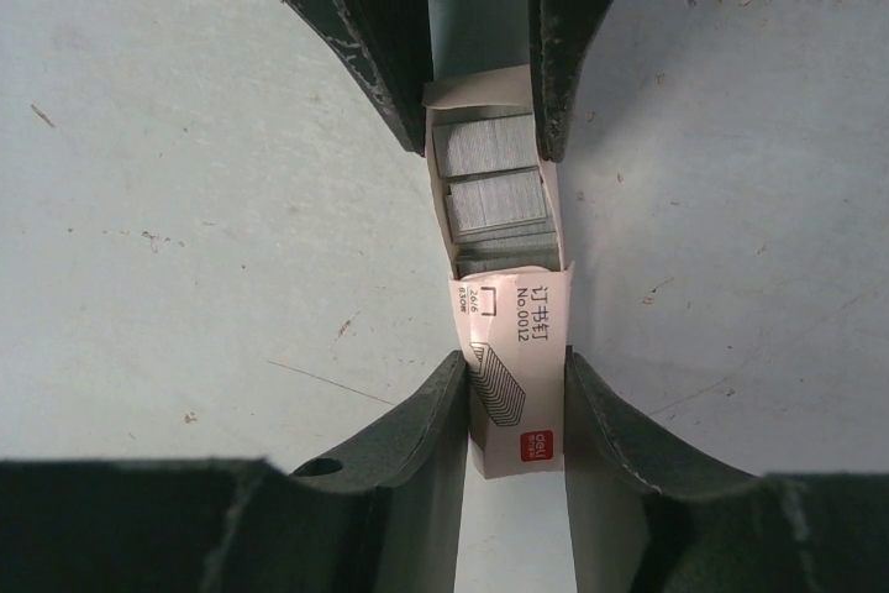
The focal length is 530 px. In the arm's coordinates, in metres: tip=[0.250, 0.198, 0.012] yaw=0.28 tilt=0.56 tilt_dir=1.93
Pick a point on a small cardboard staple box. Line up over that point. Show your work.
Small cardboard staple box: at (510, 303)
Spot straight below the gripper: (514, 357)
Error right in the image ≈ 0.000 m
Error up in the image ≈ 0.023 m
Image right, in the arm's axes = (cos(yaw), sin(yaw)) = (cos(0.28), sin(0.28)) = (0.961, 0.276)
Image up, in the arm's axes = (-sin(yaw), cos(yaw)) = (-0.276, 0.961)
Move = error right × image right + error up × image up = 0.000 × (0.961, 0.276) + 0.023 × (-0.276, 0.961) = (-0.006, 0.022) m
New position = tip + move = (0.250, 0.198) + (-0.006, 0.022) = (0.244, 0.220) m
Length of the move = √((-0.006)² + 0.022²) = 0.023 m
Lined up already (within 0.02 m)? 0.023 ≥ 0.02, so no
